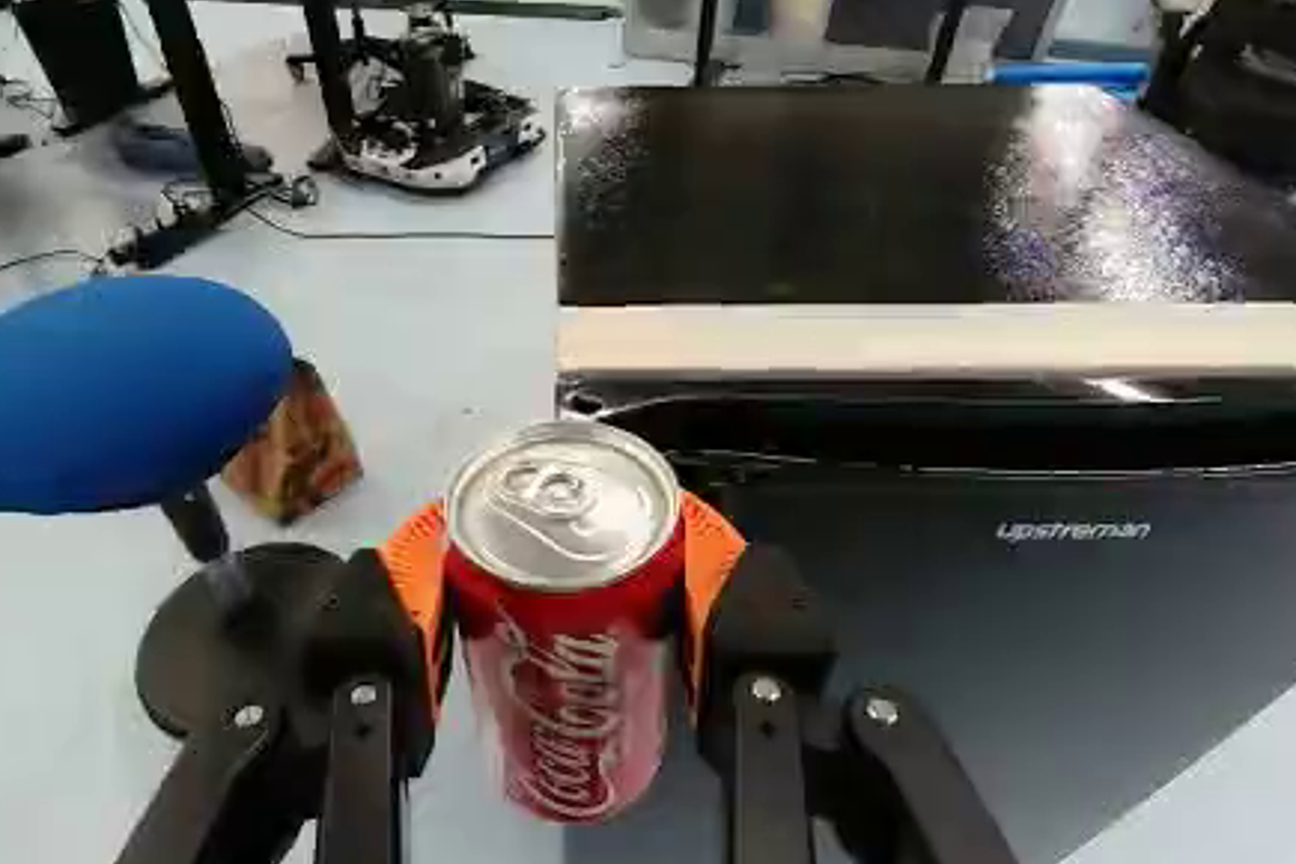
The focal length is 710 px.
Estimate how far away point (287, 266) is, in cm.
190.2
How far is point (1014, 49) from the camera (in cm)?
281.0
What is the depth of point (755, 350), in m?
0.322
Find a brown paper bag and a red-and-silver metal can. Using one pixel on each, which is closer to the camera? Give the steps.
Brown paper bag: pixel (296, 463), depth ~ 118.3 cm
Red-and-silver metal can: pixel (567, 513), depth ~ 16.0 cm
Depths: 16.0 < 118.3
Answer: red-and-silver metal can
